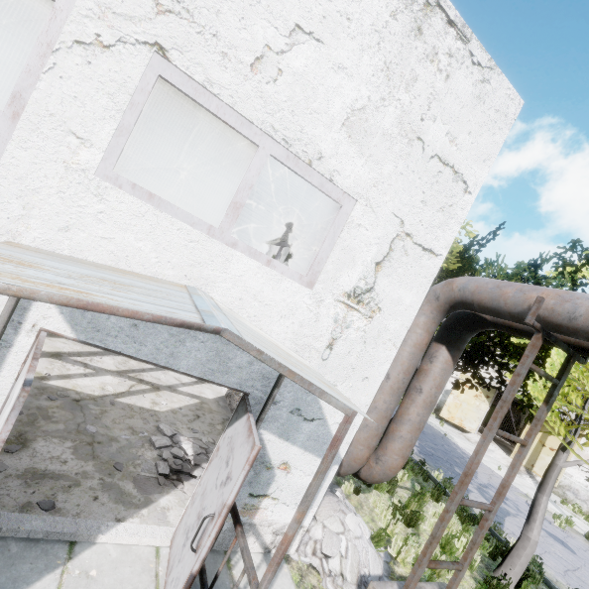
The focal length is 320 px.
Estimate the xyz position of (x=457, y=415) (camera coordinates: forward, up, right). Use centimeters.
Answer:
(2491, -958, 1278)

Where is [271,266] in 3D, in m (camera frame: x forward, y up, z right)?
(3.96, 0.35, -0.29)

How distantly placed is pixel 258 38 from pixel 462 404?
27.8 meters

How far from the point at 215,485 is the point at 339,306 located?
2.65m

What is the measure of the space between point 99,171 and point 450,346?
6262 millimetres

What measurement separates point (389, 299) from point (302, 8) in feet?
12.0

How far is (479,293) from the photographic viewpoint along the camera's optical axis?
5.03 m

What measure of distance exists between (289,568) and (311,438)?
201 centimetres

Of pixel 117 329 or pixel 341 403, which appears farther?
pixel 117 329

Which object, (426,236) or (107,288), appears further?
(426,236)

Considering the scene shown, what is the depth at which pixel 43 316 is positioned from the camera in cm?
309

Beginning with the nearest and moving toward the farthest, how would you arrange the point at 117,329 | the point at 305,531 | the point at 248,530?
the point at 117,329 → the point at 248,530 → the point at 305,531

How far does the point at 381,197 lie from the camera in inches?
172

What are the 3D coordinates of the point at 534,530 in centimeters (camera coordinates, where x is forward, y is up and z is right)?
(718, -536, 545)

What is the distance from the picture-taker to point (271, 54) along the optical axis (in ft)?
11.4

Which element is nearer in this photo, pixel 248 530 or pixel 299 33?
pixel 299 33

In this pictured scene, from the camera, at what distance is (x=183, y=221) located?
3469 millimetres

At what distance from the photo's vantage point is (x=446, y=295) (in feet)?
18.2

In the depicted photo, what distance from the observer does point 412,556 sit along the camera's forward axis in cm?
599

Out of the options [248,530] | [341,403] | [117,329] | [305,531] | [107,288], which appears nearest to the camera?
[107,288]

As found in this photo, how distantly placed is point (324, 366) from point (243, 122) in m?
3.25

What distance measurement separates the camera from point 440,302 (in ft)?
18.5

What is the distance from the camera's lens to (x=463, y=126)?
4.68 m
